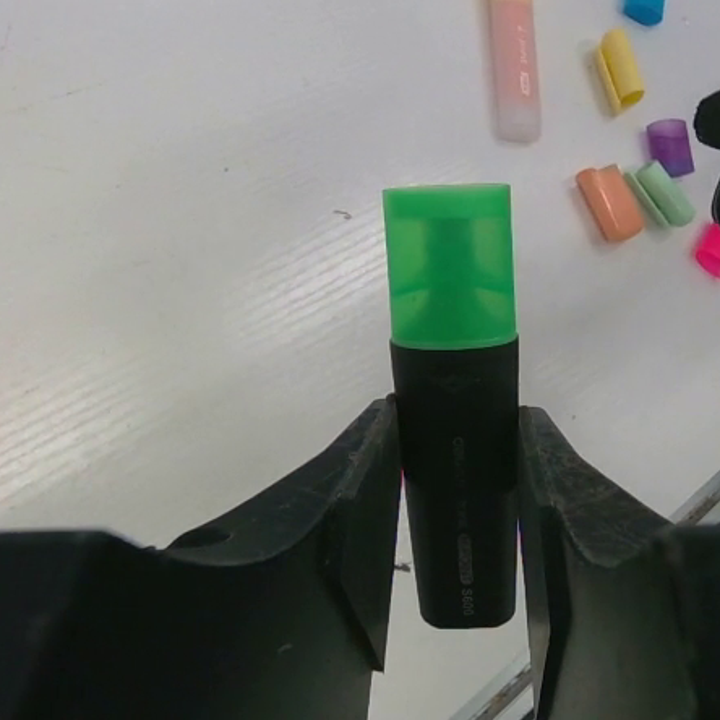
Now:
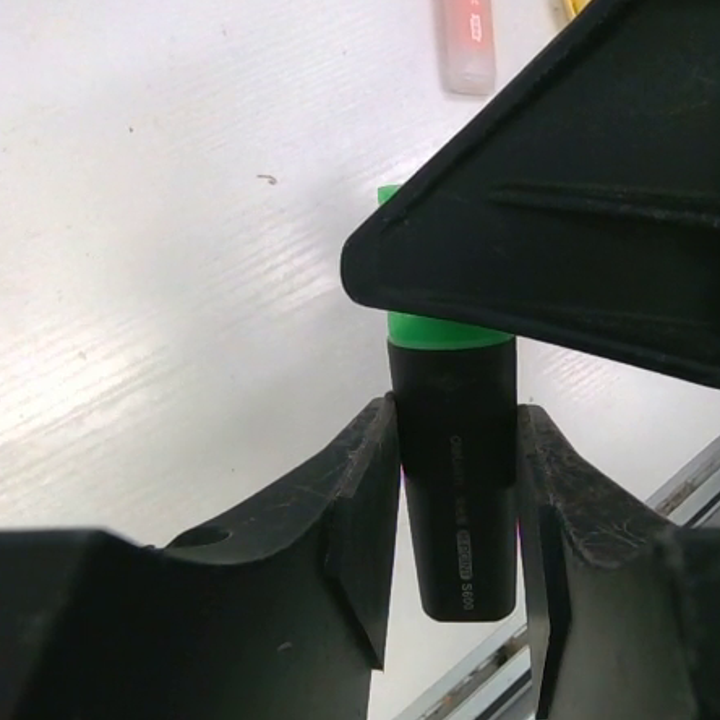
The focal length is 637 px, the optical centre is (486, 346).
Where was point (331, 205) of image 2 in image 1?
hidden
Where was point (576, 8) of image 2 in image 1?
[609, 67]
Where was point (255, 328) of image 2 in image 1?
[331, 349]
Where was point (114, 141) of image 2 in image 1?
[211, 179]
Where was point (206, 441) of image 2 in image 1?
[288, 452]
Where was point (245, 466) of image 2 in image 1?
hidden
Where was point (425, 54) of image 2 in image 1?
[478, 106]
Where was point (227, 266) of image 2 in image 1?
[308, 293]
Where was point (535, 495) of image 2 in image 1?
on the gripper
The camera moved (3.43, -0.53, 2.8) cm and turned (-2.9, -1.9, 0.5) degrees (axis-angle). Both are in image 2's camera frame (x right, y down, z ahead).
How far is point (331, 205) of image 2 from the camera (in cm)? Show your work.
Same point in image 1: hidden, so can't triangulate
Depth by eye ≈ 27.5 cm
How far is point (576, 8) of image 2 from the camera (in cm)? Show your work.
Same point in image 1: (609, 67)
Lens distortion: small
Corrected for the turn = (609, 67) rotated by (2.9, 1.9, -0.5) degrees = (632, 24)
Disparity in x = 632 - 576 = 56 px
Pixels from centre = 632 - 486 = 146 px
Depth = (focal length · move right - pixels from centre · move ahead) / disparity = (637 · 3.43 - 146 · 2.8) / 56 = (2184.91 - 408.8) / 56 = 1776.11 / 56 = 31.7 cm
